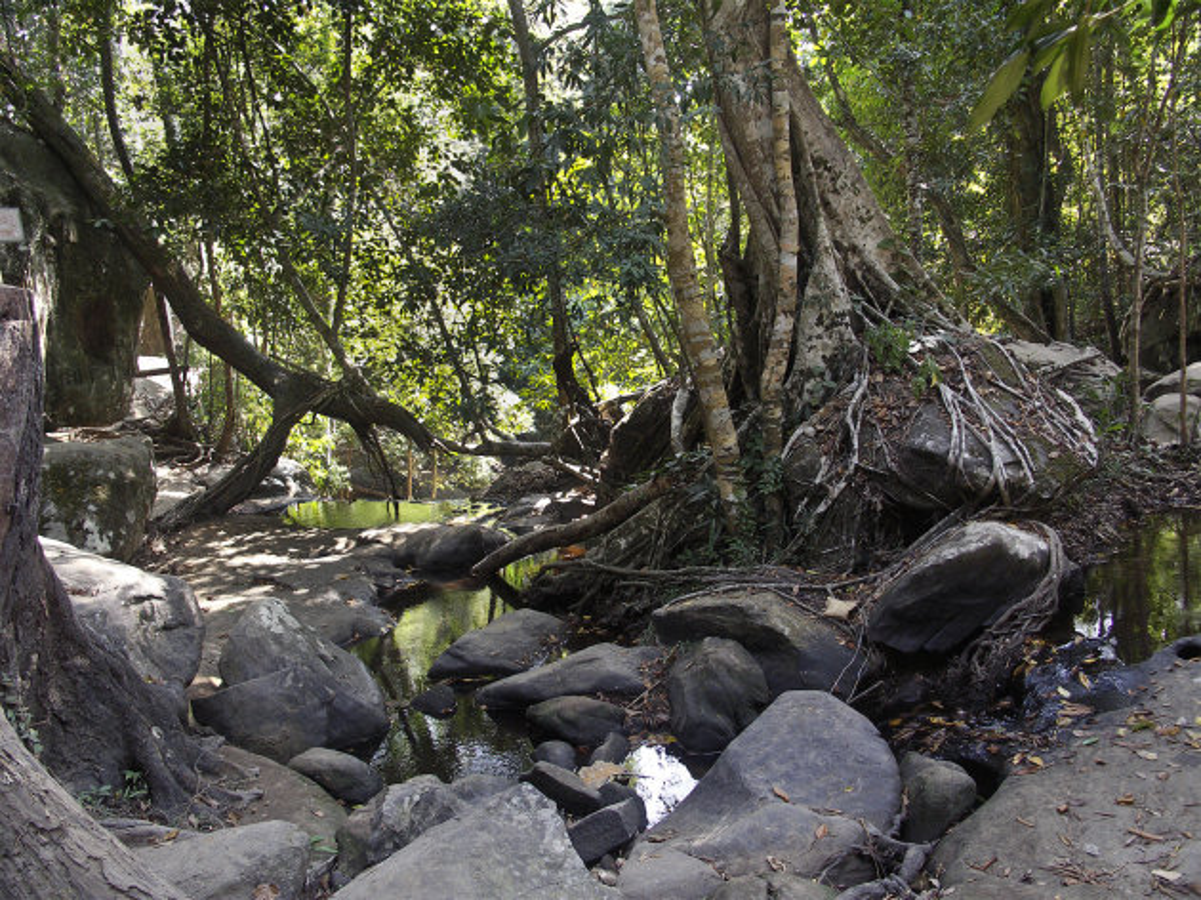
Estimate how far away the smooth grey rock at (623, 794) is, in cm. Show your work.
Endpoints: (600, 799), (644, 802)
Real size: about 22.6 cm
Apparent size = sqrt((644 - 600)^2 + (802 - 799)^2) = 44 px
Focal length: about 900 px
Depth = focal length * real size / apparent size = 900 * 22.6 / 44 = 462.3 cm
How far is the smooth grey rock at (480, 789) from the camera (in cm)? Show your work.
Endpoints: (450, 789), (517, 781)
Real size: about 34.4 cm
Apparent size = sqrt((517 - 450)^2 + (789 - 781)^2) = 67 px
Depth = focal length * real size / apparent size = 900 * 34.4 / 67 = 462.1 cm
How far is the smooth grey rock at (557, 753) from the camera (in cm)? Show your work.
Endpoints: (532, 753), (577, 765)
Real size: about 26.9 cm
Apparent size = sqrt((577 - 532)^2 + (765 - 753)^2) = 47 px
Depth = focal length * real size / apparent size = 900 * 26.9 / 47 = 515.1 cm
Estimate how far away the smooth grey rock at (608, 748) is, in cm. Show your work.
Endpoints: (592, 750), (630, 750)
Real size: about 21.4 cm
Apparent size = 630 - 592 = 38 px
Depth = focal length * real size / apparent size = 900 * 21.4 / 38 = 506.8 cm
